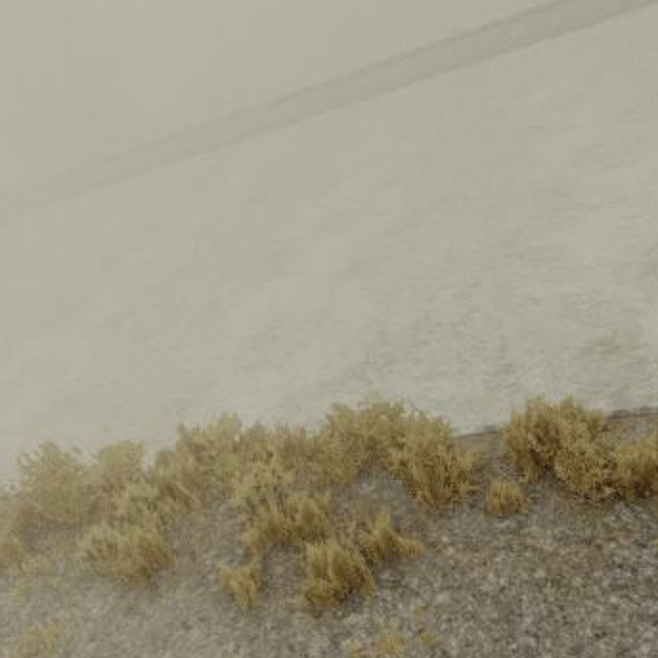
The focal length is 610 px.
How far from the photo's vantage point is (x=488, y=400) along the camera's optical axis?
21.7 ft

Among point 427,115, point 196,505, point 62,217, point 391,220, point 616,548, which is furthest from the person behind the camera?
point 62,217

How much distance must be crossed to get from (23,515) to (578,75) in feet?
71.0

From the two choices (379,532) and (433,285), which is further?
(433,285)

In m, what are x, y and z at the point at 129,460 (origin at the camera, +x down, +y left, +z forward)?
(1.29, 1.96, 5.72)

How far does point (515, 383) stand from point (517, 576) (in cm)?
311

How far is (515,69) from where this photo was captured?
2667cm

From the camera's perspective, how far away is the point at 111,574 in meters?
4.80

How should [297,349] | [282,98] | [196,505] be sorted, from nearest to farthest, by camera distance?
[196,505] < [297,349] < [282,98]

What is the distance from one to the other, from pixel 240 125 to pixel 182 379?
2512 cm

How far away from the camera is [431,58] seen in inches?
1162

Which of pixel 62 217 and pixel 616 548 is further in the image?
pixel 62 217

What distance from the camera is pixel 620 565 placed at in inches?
151

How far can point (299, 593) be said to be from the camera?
4.24 m

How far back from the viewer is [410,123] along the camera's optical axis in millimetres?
23705

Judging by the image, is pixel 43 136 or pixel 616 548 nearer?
pixel 616 548

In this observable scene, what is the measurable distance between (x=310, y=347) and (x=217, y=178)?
18946 mm

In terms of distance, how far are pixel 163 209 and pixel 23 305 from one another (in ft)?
26.6

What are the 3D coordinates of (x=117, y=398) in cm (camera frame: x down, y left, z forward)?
(114, 342, 949)

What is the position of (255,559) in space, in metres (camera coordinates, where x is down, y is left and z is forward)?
(1.69, 0.55, 4.29)
